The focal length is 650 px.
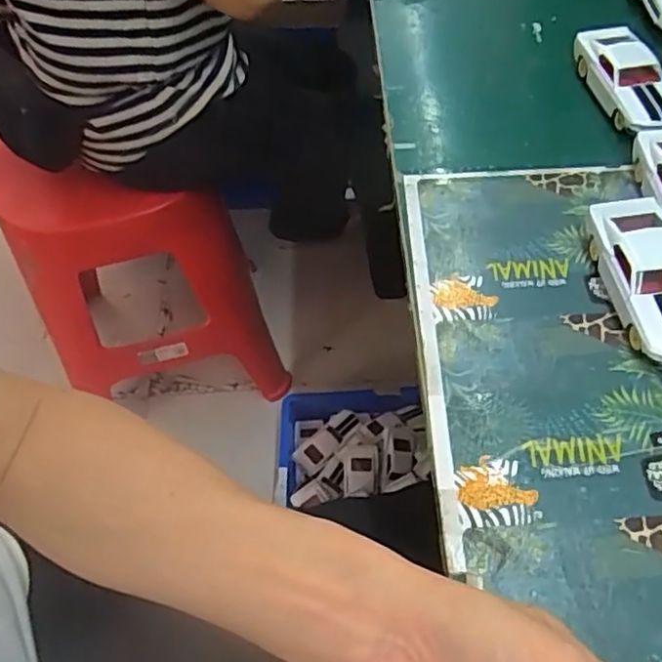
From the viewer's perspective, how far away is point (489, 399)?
392mm

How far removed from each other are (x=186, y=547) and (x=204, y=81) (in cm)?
66.8

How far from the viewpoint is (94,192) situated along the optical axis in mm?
936

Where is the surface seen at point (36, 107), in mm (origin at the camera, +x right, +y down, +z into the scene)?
(-359, -274, 847)

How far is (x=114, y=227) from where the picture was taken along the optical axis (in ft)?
3.089

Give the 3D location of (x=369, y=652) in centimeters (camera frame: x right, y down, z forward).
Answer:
(1.6, 13.0, 25.8)

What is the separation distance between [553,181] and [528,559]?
0.304m

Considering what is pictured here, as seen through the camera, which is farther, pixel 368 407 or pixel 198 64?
pixel 368 407

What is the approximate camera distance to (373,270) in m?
1.358

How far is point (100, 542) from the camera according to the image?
32.9 centimetres

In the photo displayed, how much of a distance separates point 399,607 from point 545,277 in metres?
0.271

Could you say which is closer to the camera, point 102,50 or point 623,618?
point 623,618

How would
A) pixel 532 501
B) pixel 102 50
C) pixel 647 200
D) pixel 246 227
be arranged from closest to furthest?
pixel 532 501, pixel 647 200, pixel 102 50, pixel 246 227

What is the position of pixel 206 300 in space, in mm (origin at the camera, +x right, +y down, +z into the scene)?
(-194, -48, 1059)

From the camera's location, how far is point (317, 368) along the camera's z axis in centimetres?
140.4

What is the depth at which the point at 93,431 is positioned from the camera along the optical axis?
0.358 metres

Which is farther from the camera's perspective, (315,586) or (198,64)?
(198,64)

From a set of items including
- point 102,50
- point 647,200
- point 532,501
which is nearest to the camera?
point 532,501

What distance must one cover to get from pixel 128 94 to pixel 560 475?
68.9 cm

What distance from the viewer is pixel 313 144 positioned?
3.197 ft

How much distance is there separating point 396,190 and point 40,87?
20.64 inches

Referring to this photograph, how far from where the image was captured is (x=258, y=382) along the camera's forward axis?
1.273m

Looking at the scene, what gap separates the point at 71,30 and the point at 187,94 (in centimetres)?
13.7
